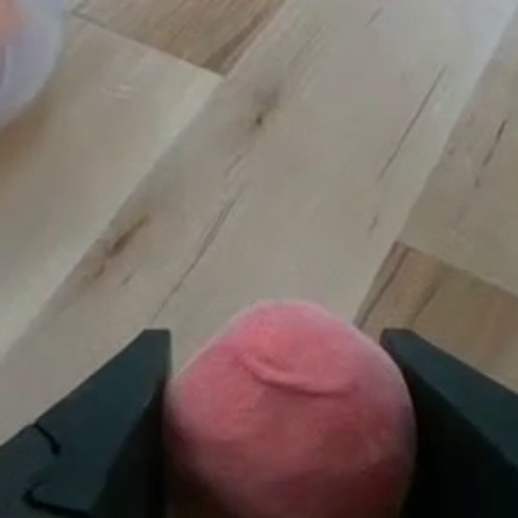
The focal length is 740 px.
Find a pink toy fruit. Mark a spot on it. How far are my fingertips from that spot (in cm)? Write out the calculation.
Where the fingertips would meet: pixel (288, 372), depth: about 11.0 cm
Pink toy fruit: pixel (289, 439), depth: about 7.9 cm
Forward = object depth - fingertip depth = 7.9 - 11.0 = -3.1 cm
Right of the fingertips: about -0.3 cm
Down from the fingertips: about 0.2 cm
Total distance = sqrt(forward^2 + right^2 + down^2) = sqrt((-3.1)^2 + (-0.3)^2 + 0.2^2) = 3.1 cm
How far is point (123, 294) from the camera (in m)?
0.116
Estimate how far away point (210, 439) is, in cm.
8.2
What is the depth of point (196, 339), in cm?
11.2
